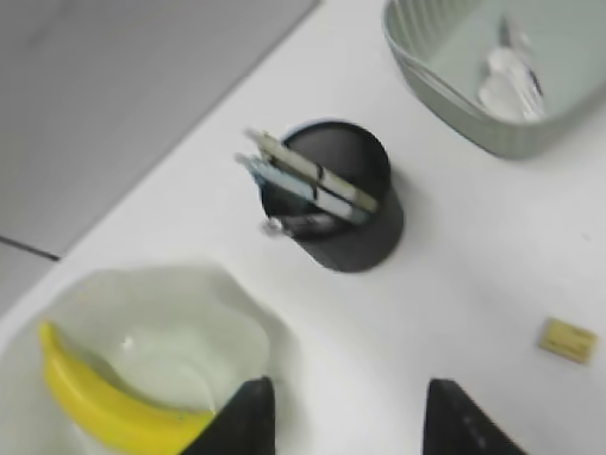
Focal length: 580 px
**Question:** Camera view: the yellow eraser seen at (x=573, y=342) left or right of the gripper? Tell me briefly.
**Answer:** The answer is right.

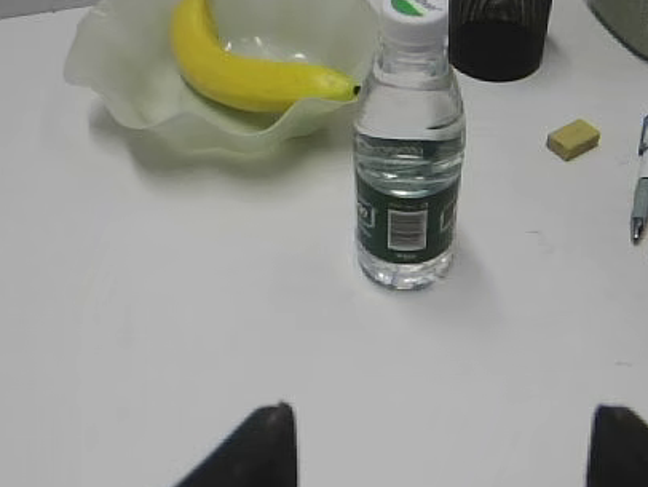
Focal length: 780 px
**Question:** Camera view: the tan eraser seen at (x=573, y=139) left or right of the gripper? Tell me briefly.
**Answer:** The answer is right.

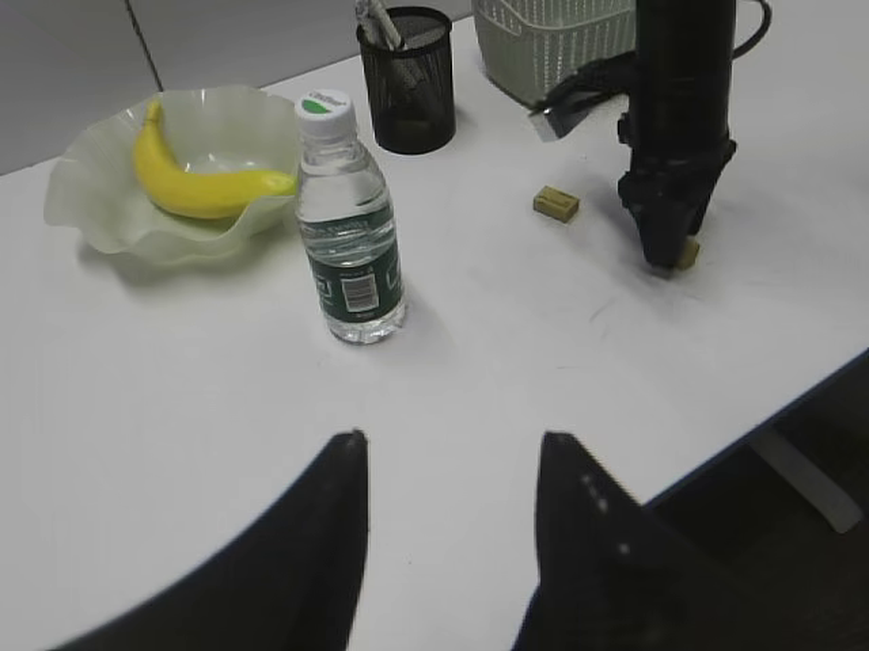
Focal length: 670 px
**Question:** Camera view: the bottle seen at (x=345, y=220) left or right of the gripper? Tell me briefly.
**Answer:** The answer is left.

